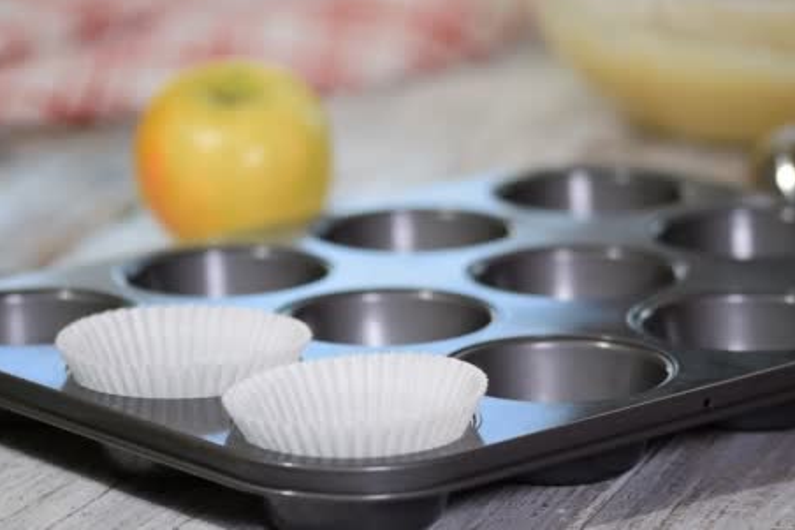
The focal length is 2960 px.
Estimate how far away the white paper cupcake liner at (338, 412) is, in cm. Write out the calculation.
Edge pixels: (221, 402), (486, 390)
Physical size ≈ 7.8 cm
Size in pixels = √((486 - 221)² + (402 - 390)²) = 265 px
Distance from the camera = focal length · physical size / size in pixels = 2960 · 7.8 / 265 = 87.1 cm
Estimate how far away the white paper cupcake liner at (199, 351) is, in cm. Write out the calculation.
Edge pixels: (54, 343), (309, 343)
Physical size ≈ 8.0 cm
Size in pixels = 309 - 54 = 255 px
Distance from the camera = focal length · physical size / size in pixels = 2960 · 8.0 / 255 = 92.9 cm
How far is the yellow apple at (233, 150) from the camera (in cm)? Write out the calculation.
Edge pixels: (134, 152), (332, 153)
Physical size ≈ 7.8 cm
Size in pixels = √((332 - 134)² + (153 - 152)²) = 198 px
Distance from the camera = focal length · physical size / size in pixels = 2960 · 7.8 / 198 = 116.6 cm
